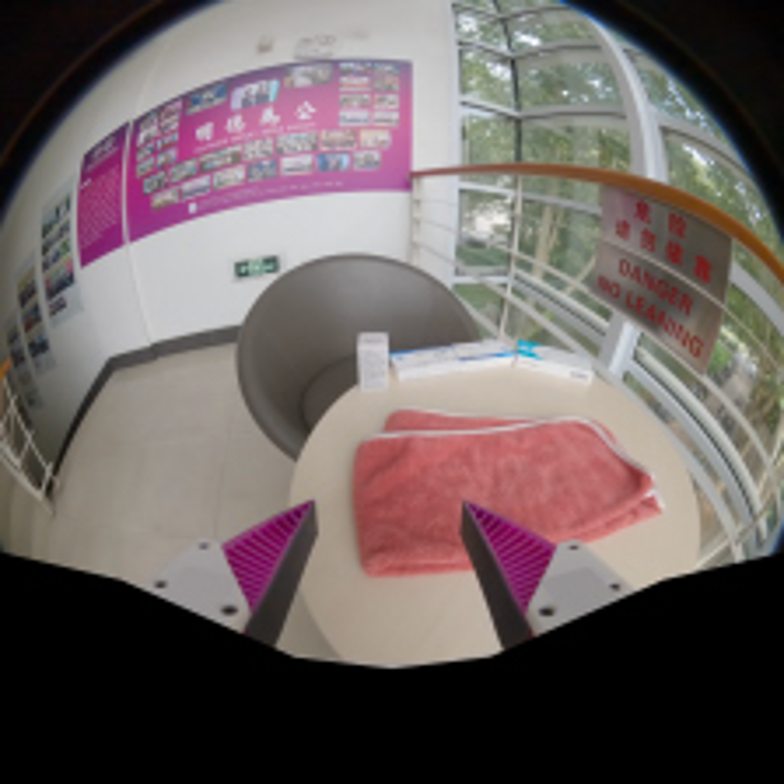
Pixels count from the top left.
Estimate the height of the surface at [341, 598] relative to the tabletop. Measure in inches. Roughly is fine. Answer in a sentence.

Its height is 0 in.

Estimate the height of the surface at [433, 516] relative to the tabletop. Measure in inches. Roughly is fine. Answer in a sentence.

Its height is 1 in.

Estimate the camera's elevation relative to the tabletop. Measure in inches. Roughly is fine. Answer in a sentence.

It's 11 in up.

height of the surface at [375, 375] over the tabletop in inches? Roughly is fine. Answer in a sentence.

Its height is 1 in.

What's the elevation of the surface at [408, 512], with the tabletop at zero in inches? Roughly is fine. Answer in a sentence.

It's 1 in up.

